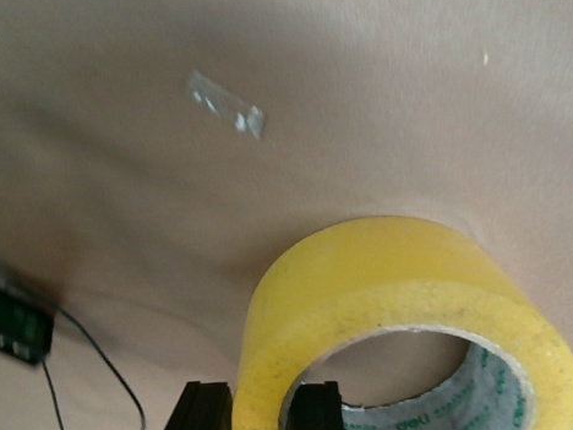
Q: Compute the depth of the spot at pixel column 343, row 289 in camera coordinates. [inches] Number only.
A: 5.1
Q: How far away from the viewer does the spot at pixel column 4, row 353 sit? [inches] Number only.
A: 7.1
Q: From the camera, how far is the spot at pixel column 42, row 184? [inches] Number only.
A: 6.7
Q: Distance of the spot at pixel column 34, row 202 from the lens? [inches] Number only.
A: 6.8
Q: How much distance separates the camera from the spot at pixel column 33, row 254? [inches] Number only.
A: 7.1
